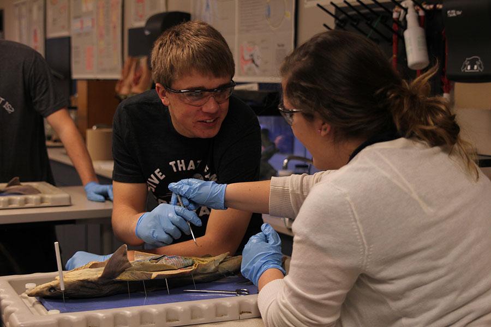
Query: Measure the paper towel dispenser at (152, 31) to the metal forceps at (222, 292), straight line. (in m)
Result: approximately 2.20m
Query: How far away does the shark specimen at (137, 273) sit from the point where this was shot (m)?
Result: approximately 1.82m
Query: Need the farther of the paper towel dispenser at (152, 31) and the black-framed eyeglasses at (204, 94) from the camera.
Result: the paper towel dispenser
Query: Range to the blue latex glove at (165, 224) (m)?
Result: approximately 1.98m
